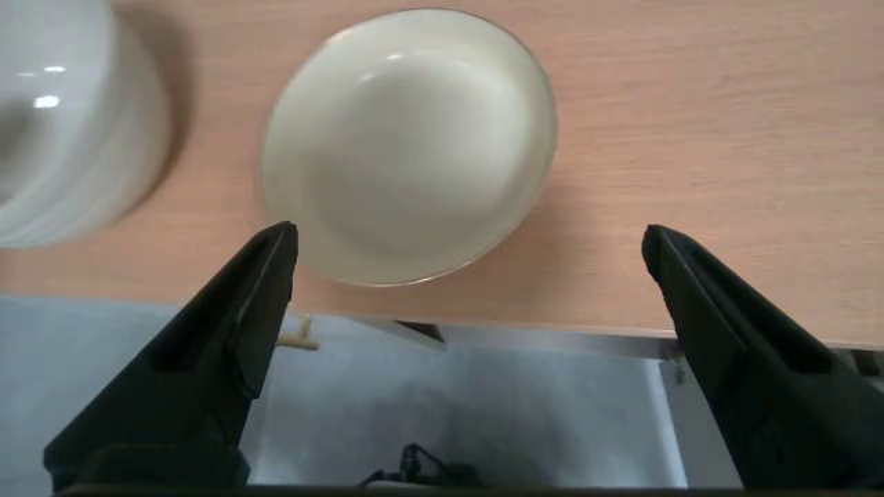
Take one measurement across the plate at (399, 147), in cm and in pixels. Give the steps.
Real size ≈ 14.9 cm
Opposite edges: (264, 147), (554, 147)
Size in the image = 554 − 264 = 290 px
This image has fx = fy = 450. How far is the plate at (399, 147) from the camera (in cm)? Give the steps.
Depth = focal length × real size / size in the image = 450 × 14.9 / 290 = 23.1 cm
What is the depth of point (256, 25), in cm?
28.8
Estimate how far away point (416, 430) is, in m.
0.94
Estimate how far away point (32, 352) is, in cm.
54.9
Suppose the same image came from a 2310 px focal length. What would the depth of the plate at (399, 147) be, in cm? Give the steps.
Depth = focal length × real size / size in the image = 2310 × 14.9 / 290 = 118.7 cm
